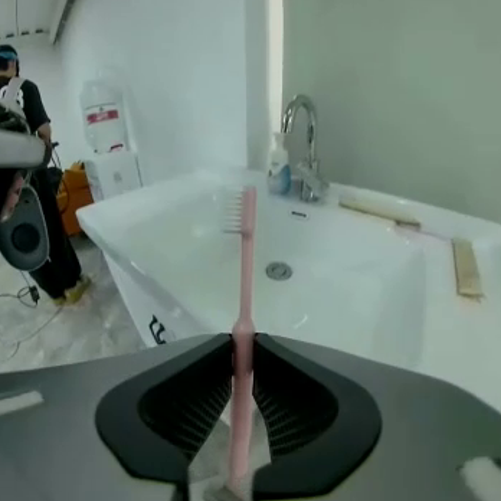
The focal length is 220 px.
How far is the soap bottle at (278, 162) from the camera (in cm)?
59.4
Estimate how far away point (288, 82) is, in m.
0.674
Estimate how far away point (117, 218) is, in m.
0.511
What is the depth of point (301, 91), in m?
0.659
